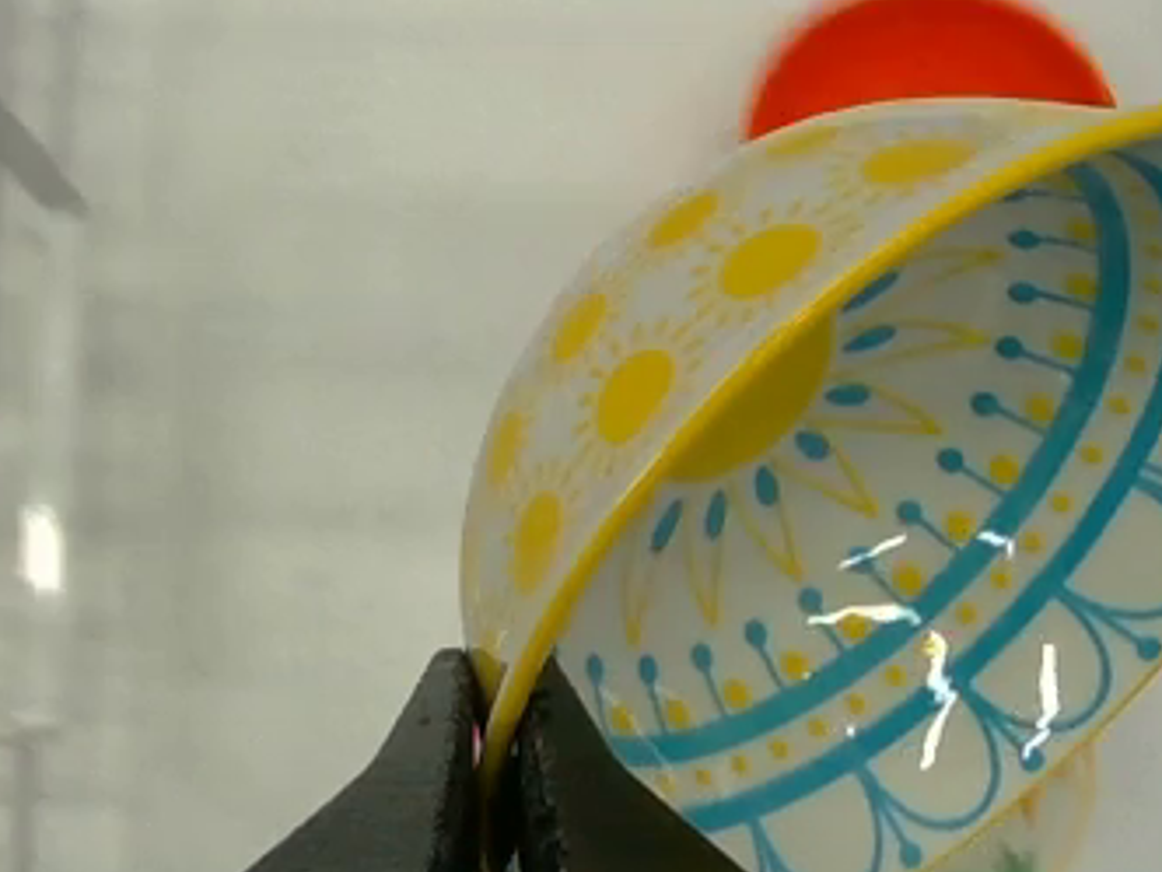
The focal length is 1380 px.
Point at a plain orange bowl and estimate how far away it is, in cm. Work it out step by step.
Pixel: (925, 40)
Endpoints: (765, 63), (1068, 33)
Size in pixels = sqrt((1068 - 765)^2 + (63 - 33)^2) = 304 px
Physical size ≈ 8.7 cm
Depth = focal length * physical size / size in pixels = 1380 * 8.7 / 304 = 39.5 cm
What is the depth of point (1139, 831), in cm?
41.8
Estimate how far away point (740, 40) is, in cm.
46.4
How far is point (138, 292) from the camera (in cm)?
45.7
